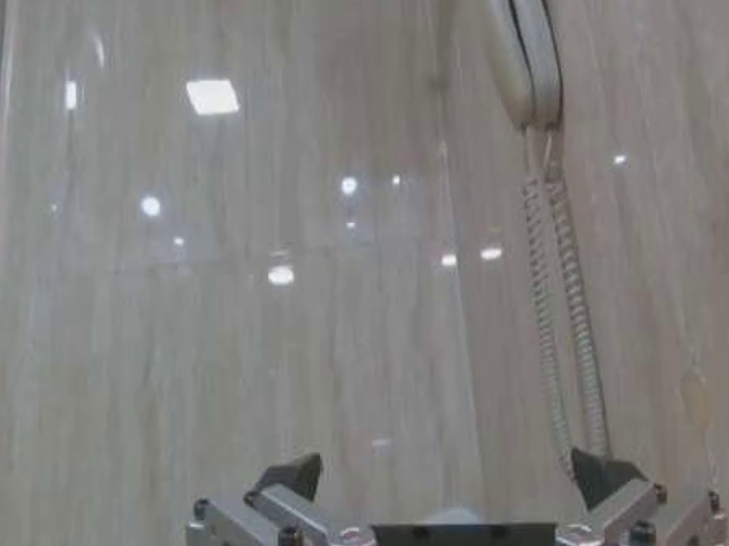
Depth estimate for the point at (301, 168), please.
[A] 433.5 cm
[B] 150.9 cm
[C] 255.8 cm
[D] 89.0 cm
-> D
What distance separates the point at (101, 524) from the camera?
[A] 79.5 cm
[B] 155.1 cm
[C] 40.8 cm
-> A
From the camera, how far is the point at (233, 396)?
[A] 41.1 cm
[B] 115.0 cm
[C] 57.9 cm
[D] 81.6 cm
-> D
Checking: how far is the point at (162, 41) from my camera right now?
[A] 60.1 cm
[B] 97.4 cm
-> B
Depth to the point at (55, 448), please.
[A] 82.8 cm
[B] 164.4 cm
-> A
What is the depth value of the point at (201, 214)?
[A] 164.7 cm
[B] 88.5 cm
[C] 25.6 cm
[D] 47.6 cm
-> B
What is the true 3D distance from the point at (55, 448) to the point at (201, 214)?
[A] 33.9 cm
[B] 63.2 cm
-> A
